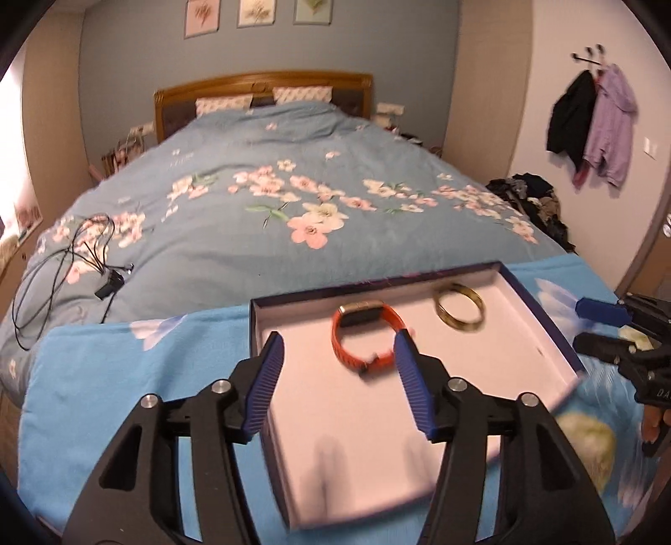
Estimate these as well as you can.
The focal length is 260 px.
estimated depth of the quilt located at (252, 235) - 16.3 inches.
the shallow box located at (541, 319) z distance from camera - 8.7 inches.
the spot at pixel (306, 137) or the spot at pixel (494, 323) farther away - The spot at pixel (306, 137).
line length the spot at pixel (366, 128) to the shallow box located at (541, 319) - 63.2 inches.
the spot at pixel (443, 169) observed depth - 38.1 inches.
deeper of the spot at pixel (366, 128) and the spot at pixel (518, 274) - The spot at pixel (366, 128).
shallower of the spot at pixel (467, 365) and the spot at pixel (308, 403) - The spot at pixel (308, 403).
